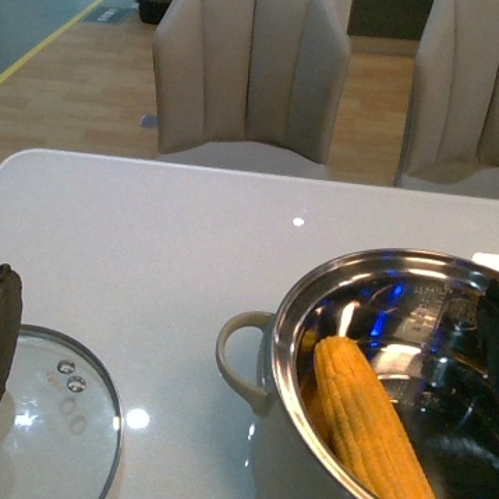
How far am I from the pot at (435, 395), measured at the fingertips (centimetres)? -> 42.6 centimetres in a straight line.
